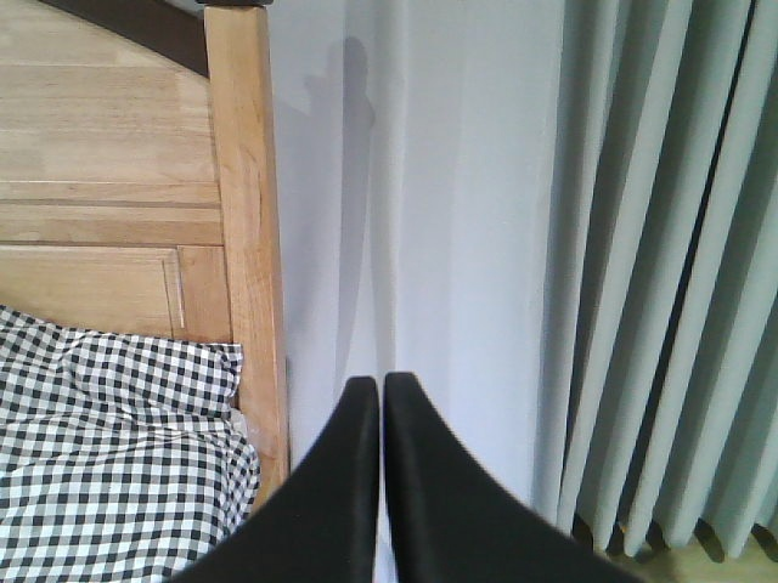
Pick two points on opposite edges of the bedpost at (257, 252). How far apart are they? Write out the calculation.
Actual span ~ 7.1 cm
Opposite edges: (227, 254), (279, 251)
Apparent span = sqrt((279 - 227)**2 + (254 - 251)**2) = 52 px
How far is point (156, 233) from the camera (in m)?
0.803
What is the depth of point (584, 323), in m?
1.058
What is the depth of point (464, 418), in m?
0.980
